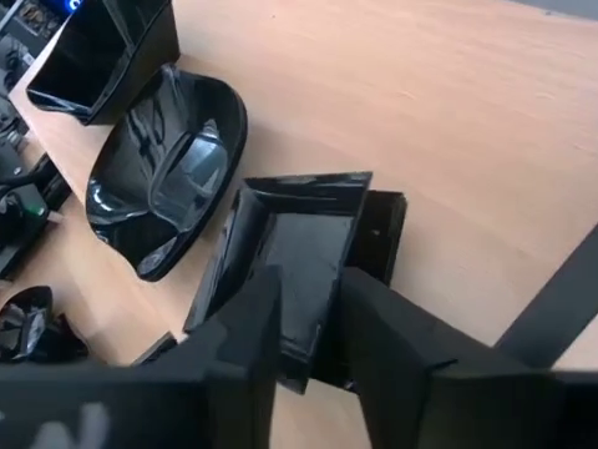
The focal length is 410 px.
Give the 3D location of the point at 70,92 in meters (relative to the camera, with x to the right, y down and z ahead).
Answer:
(-0.151, -0.087, 0.258)

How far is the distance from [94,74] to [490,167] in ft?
0.828

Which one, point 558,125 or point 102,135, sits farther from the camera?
point 102,135

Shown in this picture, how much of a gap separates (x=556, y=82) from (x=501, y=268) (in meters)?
0.070

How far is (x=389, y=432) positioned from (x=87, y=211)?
0.538 ft

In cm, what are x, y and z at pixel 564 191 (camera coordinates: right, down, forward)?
(8.5, -1.1, 13.4)

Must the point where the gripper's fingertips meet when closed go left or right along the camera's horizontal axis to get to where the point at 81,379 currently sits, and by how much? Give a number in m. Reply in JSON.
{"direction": "left", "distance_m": 0.023}

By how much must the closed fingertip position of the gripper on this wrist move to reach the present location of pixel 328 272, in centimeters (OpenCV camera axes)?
(0.4, -0.6, 0.0)

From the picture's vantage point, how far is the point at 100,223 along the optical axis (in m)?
0.177

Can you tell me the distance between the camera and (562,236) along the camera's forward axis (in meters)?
0.130

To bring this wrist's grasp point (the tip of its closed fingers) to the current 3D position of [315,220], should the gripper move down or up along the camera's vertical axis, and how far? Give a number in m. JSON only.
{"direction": "up", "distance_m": 0.020}

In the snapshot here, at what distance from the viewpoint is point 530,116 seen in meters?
0.146

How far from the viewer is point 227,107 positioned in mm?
180

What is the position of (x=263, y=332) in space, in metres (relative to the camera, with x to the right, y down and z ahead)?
(-0.006, 0.018, 0.069)

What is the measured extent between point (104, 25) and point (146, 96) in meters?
0.103

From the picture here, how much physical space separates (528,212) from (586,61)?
5.8 cm

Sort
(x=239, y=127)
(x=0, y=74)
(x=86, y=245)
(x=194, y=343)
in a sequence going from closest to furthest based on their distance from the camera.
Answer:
(x=194, y=343), (x=239, y=127), (x=86, y=245), (x=0, y=74)

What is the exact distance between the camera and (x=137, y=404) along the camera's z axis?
0.034 meters

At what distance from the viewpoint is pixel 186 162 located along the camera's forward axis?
190mm

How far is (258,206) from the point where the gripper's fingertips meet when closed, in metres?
0.036

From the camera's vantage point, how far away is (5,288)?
0.488 metres

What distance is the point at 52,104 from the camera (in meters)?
0.243

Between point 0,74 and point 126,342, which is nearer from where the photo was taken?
point 126,342

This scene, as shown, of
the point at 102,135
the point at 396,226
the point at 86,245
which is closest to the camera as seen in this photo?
the point at 396,226

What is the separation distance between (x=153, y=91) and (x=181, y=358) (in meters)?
0.180

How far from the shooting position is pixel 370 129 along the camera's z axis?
0.564 ft
